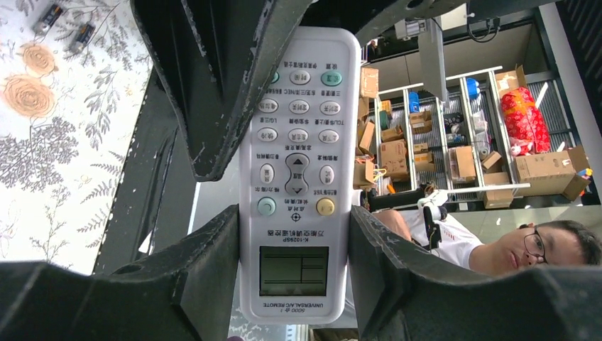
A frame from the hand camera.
Wider than 70 mm? I mean the white remote. Return a boolean. False
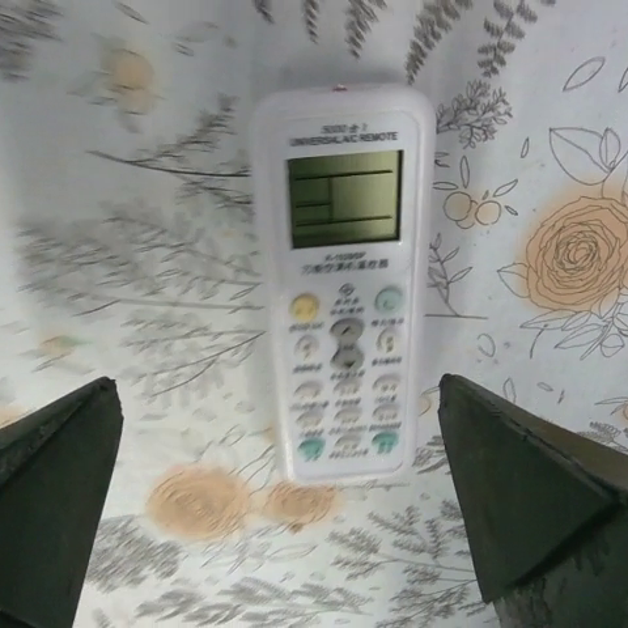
Wider than 24 mm? I mean the white remote control. Return a boolean. True
